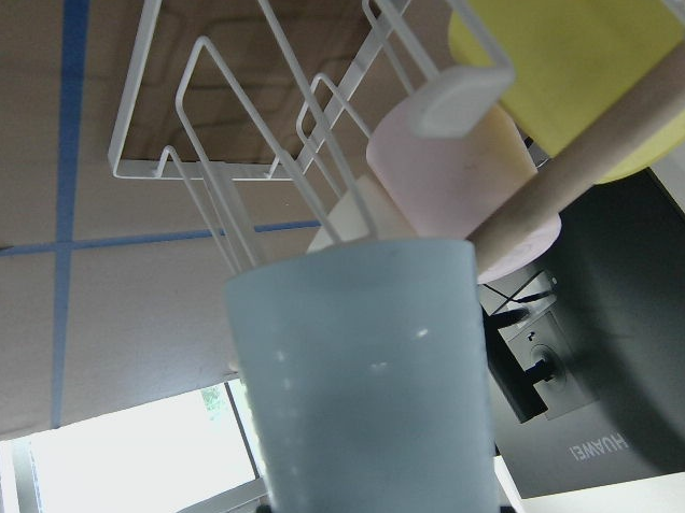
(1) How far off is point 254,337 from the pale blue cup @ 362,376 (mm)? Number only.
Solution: 27
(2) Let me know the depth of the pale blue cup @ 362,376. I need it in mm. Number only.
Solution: 102
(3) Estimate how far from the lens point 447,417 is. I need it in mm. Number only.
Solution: 108
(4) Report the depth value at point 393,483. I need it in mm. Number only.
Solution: 103
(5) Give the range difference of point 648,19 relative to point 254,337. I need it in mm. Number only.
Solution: 40
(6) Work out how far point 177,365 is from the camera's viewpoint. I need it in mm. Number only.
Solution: 614
